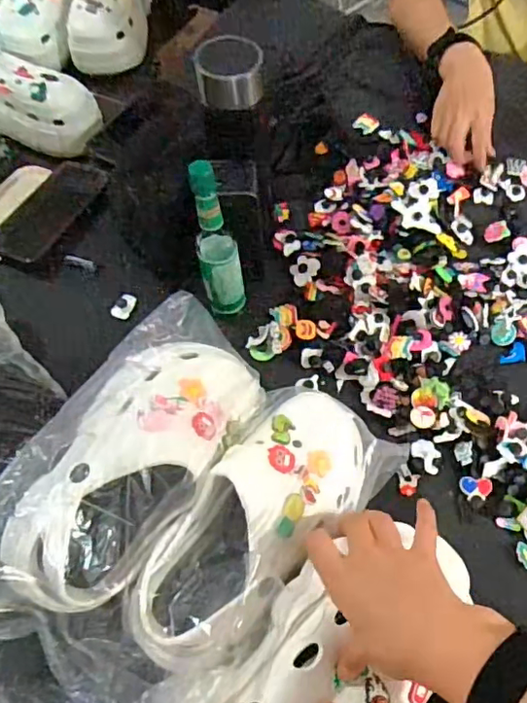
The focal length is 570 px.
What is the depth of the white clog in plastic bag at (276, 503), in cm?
45.3
